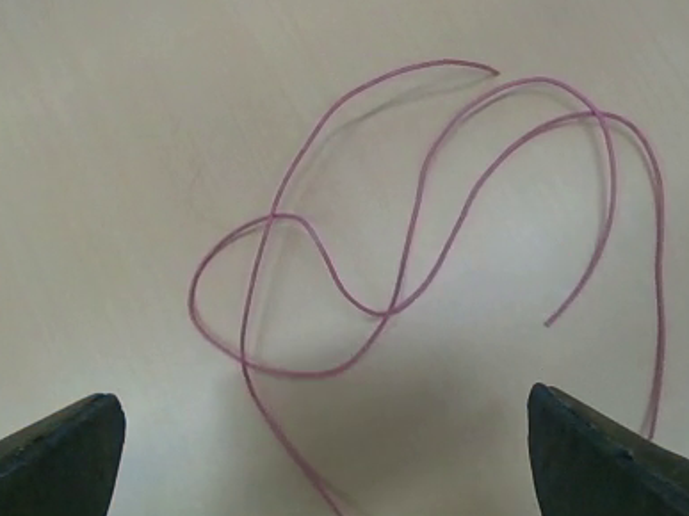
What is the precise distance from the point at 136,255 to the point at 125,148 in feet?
0.105

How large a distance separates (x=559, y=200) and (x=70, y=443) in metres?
0.141

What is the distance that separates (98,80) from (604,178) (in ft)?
0.489

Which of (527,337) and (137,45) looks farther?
(137,45)

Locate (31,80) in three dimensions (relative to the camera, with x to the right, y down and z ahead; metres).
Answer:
(-0.094, -0.053, 0.215)

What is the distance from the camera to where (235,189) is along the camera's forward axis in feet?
0.673

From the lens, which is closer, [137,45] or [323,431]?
[323,431]

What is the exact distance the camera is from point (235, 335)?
19.9 cm

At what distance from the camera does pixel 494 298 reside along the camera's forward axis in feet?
0.638

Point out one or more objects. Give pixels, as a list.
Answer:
- single thin pink-purple wire (401,287)

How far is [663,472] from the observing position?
95mm

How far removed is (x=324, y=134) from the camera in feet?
0.673

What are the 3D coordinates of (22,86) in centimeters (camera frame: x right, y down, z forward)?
(-9.7, -5.1, 21.5)

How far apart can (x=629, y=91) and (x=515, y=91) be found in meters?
0.031

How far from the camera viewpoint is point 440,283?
0.196 metres

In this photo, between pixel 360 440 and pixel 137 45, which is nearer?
pixel 360 440

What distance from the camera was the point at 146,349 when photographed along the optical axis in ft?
0.657

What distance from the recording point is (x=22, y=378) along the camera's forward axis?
202 mm
